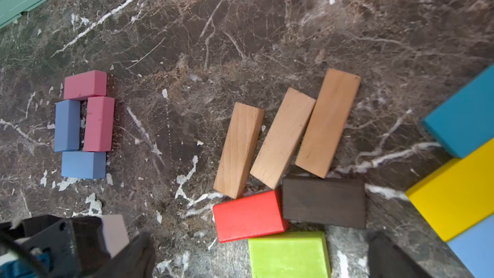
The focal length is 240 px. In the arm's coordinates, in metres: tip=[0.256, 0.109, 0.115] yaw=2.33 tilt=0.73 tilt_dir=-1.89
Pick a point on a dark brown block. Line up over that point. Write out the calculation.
Dark brown block: pixel (318, 201)
Spot straight below the gripper: (307, 204)
Offset right in the image ≈ 0.009 m
Offset up in the image ≈ 0.002 m
Image right, in the arm's axes = (cos(yaw), sin(yaw)) = (cos(2.33), sin(2.33)) = (-0.688, 0.725)
Image up, in the arm's axes = (-sin(yaw), cos(yaw)) = (-0.725, -0.688)
Move = offset right × image right + offset up × image up = 0.009 × (-0.688, 0.725) + 0.002 × (-0.725, -0.688) = (-0.008, 0.005) m
New position = tip + move = (0.256, 0.109) + (-0.008, 0.005) = (0.248, 0.114) m
Distance to move = √((-0.008)² + 0.005²) = 0.009 m
Lined up already (within 0.02 m)? 0.009 < 0.02, so yes
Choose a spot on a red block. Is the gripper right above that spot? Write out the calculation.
Red block: pixel (248, 217)
Spot straight below the gripper: (307, 204)
Offset right in the image ≈ -0.048 m
Offset up in the image ≈ -0.013 m
Image right, in the arm's axes = (cos(yaw), sin(yaw)) = (cos(2.33), sin(2.33)) = (-0.688, 0.725)
Image up, in the arm's axes = (-sin(yaw), cos(yaw)) = (-0.725, -0.688)
Move = offset right × image right + offset up × image up = -0.048 × (-0.688, 0.725) + (-0.013) × (-0.725, -0.688) = (0.042, -0.026) m
New position = tip + move = (0.256, 0.109) + (0.042, -0.026) = (0.298, 0.083) m
Distance to move = √(0.042² + (-0.026)²) = 0.049 m
Lined up (within 0.02 m)? 0.049 ≥ 0.02, so no
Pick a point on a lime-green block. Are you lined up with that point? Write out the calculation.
Lime-green block: pixel (288, 256)
Spot straight below the gripper: (307, 204)
Offset right in the image ≈ -0.015 m
Offset up in the image ≈ -0.036 m
Image right, in the arm's axes = (cos(yaw), sin(yaw)) = (cos(2.33), sin(2.33)) = (-0.688, 0.725)
Image up, in the arm's axes = (-sin(yaw), cos(yaw)) = (-0.725, -0.688)
Move = offset right × image right + offset up × image up = -0.015 × (-0.688, 0.725) + (-0.036) × (-0.725, -0.688) = (0.036, 0.014) m
New position = tip + move = (0.256, 0.109) + (0.036, 0.014) = (0.292, 0.123) m
Distance to move = √(0.036² + 0.014²) = 0.039 m
Lined up (within 0.02 m)? 0.039 ≥ 0.02, so no
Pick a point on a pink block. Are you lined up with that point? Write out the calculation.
Pink block: pixel (101, 104)
Spot straight below the gripper: (307, 204)
Offset right in the image ≈ -0.236 m
Offset up in the image ≈ 0.086 m
Image right, in the arm's axes = (cos(yaw), sin(yaw)) = (cos(2.33), sin(2.33)) = (-0.688, 0.725)
Image up, in the arm's axes = (-sin(yaw), cos(yaw)) = (-0.725, -0.688)
Move = offset right × image right + offset up × image up = -0.236 × (-0.688, 0.725) + 0.086 × (-0.725, -0.688) = (0.100, -0.230) m
New position = tip + move = (0.256, 0.109) + (0.100, -0.230) = (0.356, -0.121) m
Distance to move = √(0.100² + (-0.230)²) = 0.251 m
Lined up (within 0.02 m)? 0.251 ≥ 0.02, so no
